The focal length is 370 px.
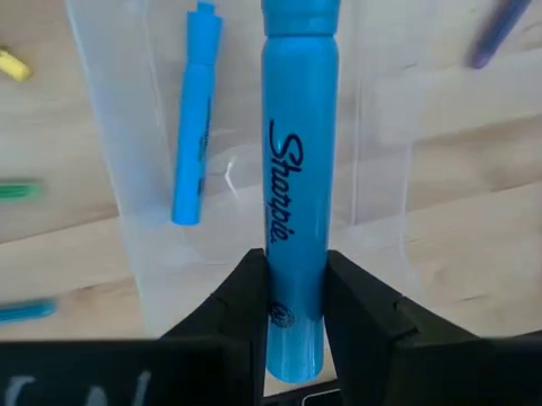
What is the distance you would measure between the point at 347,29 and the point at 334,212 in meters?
0.11

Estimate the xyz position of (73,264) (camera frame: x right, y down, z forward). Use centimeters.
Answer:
(-13.3, 4.2, 24.3)

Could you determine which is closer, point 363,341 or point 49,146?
point 363,341

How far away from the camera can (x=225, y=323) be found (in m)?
0.06

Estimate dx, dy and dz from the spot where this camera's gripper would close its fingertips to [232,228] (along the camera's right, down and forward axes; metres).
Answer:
(-0.034, -0.003, 0.138)

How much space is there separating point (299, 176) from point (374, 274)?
216 mm

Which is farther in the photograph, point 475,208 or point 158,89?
point 475,208

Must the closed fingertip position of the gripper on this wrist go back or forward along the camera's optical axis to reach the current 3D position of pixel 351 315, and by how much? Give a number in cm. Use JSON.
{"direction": "back", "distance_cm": 3.4}

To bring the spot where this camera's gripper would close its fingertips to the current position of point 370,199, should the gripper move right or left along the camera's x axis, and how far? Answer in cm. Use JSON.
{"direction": "right", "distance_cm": 6.0}

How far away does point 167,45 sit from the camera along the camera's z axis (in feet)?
0.65

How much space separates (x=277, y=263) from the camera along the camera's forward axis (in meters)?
0.09

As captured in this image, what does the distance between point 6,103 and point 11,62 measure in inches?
1.03

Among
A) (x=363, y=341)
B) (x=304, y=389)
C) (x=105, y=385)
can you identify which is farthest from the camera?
(x=304, y=389)

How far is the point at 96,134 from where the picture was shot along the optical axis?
211 mm

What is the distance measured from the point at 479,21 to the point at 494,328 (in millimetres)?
253

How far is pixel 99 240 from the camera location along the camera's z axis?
23.9cm

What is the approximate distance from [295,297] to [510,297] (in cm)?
29.5

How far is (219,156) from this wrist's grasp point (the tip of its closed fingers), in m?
0.13

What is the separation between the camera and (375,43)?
0.21 m

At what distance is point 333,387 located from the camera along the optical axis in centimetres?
30.9

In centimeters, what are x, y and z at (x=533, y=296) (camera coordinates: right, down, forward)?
(22.3, 7.9, 31.1)

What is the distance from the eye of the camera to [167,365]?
35 mm

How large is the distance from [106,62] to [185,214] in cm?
9.4

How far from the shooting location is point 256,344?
6.4 cm

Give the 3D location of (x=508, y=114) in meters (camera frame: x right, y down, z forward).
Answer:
(0.155, -0.058, 0.240)

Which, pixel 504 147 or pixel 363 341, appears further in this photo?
pixel 504 147

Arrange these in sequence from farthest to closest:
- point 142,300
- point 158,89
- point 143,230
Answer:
point 142,300
point 143,230
point 158,89
